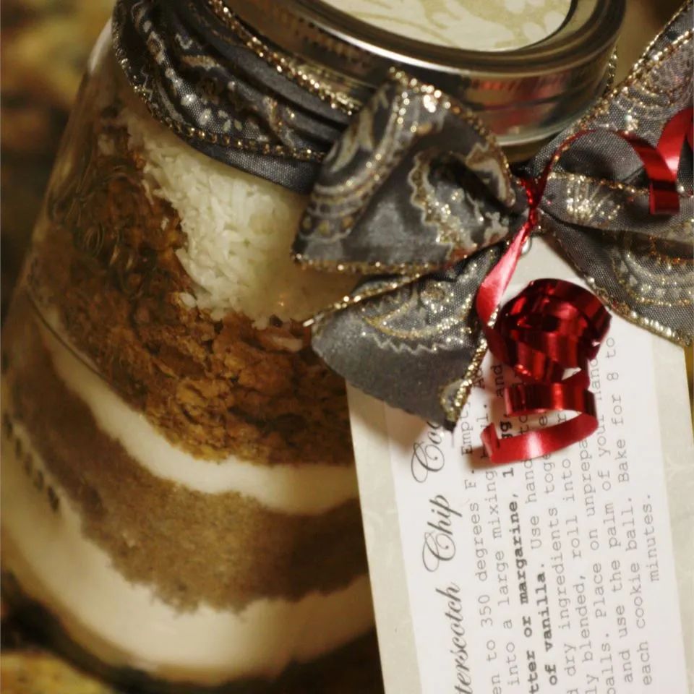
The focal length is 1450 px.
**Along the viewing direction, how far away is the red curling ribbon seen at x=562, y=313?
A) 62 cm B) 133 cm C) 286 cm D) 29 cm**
D

